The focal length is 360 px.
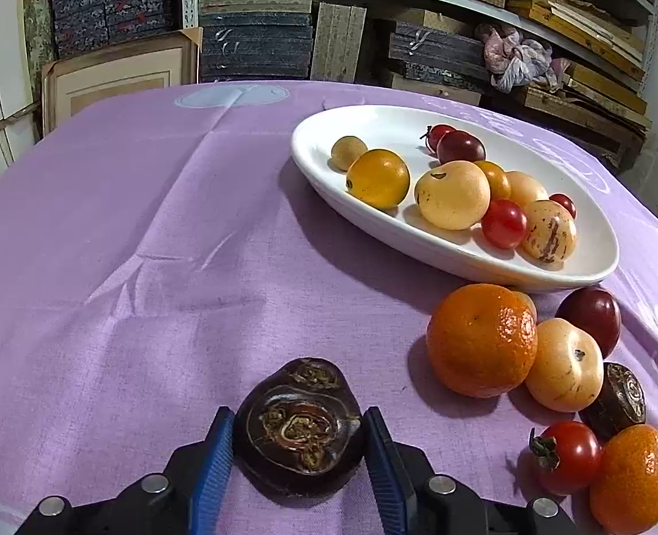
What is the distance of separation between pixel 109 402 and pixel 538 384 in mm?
180

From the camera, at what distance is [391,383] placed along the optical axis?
142 millimetres

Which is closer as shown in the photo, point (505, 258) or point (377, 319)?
point (377, 319)

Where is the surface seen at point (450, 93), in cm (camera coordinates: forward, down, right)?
(118.4, -66.3, 45.9)

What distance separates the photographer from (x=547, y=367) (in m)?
0.126

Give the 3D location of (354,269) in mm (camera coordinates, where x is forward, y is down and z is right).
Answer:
(193, 1, 13)

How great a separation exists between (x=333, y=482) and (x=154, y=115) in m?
0.462

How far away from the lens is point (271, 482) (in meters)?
0.094

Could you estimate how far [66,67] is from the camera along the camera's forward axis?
0.914 meters

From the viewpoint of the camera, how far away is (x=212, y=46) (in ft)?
3.496

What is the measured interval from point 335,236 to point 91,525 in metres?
0.188

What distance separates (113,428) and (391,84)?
133.4 centimetres

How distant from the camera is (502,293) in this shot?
131mm

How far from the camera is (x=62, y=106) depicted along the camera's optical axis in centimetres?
97.3

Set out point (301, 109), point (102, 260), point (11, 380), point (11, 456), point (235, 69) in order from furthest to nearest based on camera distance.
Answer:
1. point (235, 69)
2. point (301, 109)
3. point (102, 260)
4. point (11, 380)
5. point (11, 456)

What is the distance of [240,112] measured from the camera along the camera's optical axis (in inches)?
15.68

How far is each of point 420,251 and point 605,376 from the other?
0.114 metres

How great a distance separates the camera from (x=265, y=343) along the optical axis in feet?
0.491

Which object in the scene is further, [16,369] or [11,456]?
[16,369]

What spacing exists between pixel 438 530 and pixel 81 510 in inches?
3.38

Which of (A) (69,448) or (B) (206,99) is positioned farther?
(B) (206,99)

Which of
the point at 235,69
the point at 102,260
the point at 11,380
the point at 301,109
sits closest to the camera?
the point at 11,380

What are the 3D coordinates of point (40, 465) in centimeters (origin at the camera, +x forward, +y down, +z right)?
(9.0, 7.3, -11.3)
